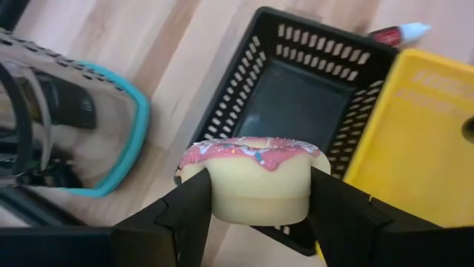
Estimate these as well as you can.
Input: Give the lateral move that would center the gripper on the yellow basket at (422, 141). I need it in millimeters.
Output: 150 millimeters to the right, approximately.
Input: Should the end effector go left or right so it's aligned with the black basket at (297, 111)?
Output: Right, no doubt.
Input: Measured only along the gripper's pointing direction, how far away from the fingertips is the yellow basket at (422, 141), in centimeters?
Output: The yellow basket at (422, 141) is 9.7 centimeters ahead.
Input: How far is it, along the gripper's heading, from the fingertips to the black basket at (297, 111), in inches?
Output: Approx. 5.0 inches.
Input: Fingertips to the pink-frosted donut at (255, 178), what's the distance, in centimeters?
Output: Roughly 2.1 centimeters.
